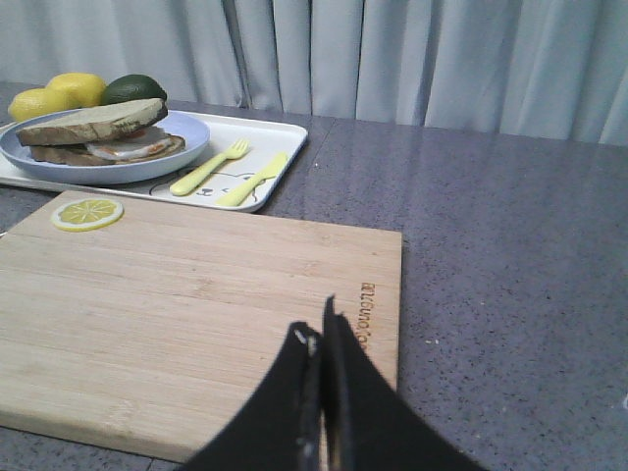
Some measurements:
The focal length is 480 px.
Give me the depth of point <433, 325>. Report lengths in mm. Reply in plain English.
355 millimetres, roughly.

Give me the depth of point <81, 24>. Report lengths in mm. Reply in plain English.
799 millimetres, roughly.

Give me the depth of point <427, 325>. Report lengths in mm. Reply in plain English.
355 millimetres, roughly.

